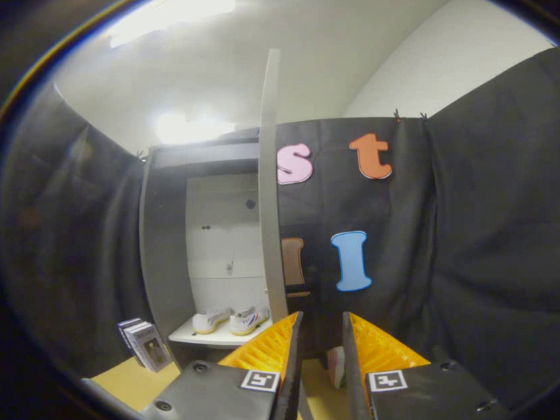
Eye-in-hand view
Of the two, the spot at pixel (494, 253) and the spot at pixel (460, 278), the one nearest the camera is the spot at pixel (494, 253).
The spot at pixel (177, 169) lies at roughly 644 mm from the camera.
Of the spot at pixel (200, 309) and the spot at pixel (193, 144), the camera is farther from the spot at pixel (200, 309).
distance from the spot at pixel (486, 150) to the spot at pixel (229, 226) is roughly 1092 mm
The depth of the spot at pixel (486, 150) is 560 mm.
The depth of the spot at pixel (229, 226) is 815 mm.
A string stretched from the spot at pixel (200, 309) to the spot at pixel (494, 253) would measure 1158 mm.
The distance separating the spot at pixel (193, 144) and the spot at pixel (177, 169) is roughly 136 mm.
